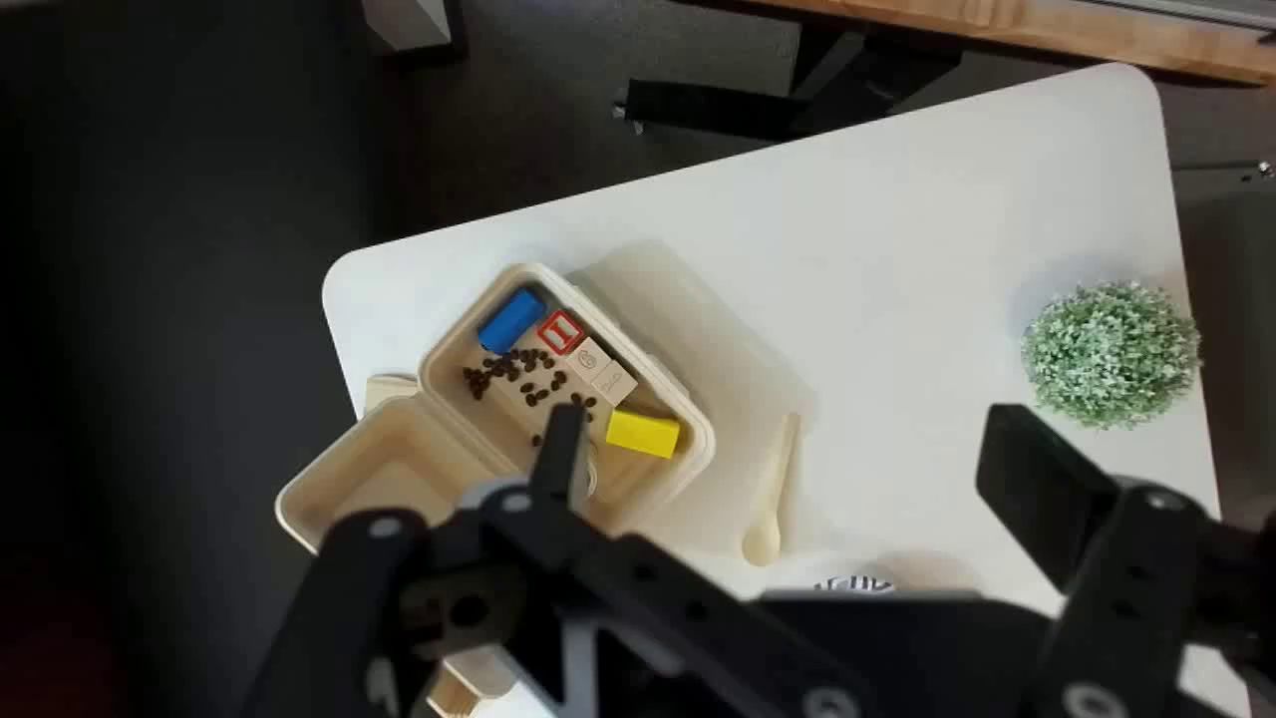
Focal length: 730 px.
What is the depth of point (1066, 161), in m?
0.637
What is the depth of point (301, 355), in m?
0.915
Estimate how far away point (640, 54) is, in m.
1.354
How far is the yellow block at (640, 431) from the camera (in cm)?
63.5
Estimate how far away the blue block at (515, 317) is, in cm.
63.7
